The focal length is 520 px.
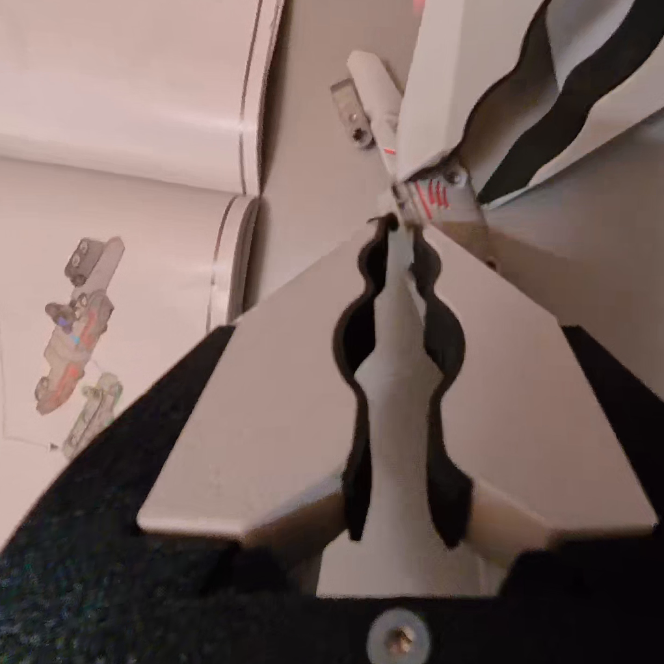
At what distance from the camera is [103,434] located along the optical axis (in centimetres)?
8.3

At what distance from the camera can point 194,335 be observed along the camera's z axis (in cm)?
17.8

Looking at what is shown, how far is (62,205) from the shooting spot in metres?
0.180

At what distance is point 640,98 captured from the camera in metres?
0.122

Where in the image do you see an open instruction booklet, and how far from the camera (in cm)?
[83,65], 17.5 cm

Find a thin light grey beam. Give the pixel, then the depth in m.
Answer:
(405, 200), 0.160 m

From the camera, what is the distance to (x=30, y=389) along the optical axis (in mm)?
198

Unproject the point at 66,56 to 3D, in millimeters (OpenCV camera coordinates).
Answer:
(-83, -91, 176)

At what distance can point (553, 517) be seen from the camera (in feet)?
0.210

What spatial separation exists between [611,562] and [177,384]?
67mm

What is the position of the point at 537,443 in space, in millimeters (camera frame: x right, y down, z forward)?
(30, 15, 73)

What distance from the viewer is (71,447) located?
201 mm

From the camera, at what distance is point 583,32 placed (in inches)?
5.45
